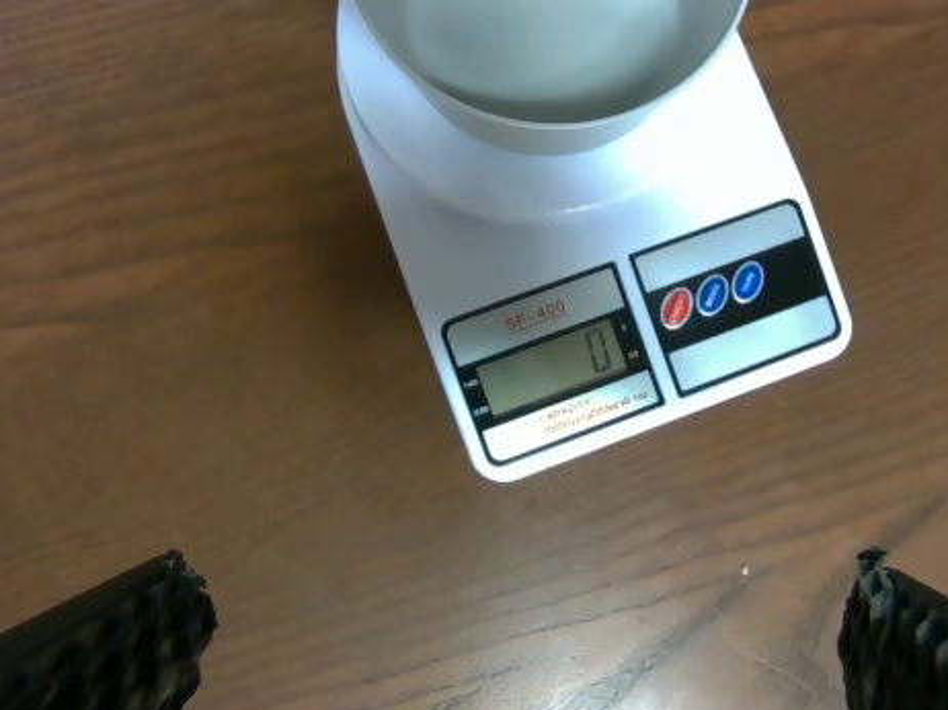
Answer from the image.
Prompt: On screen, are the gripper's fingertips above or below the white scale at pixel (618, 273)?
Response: Below.

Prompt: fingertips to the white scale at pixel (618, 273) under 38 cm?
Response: Yes.

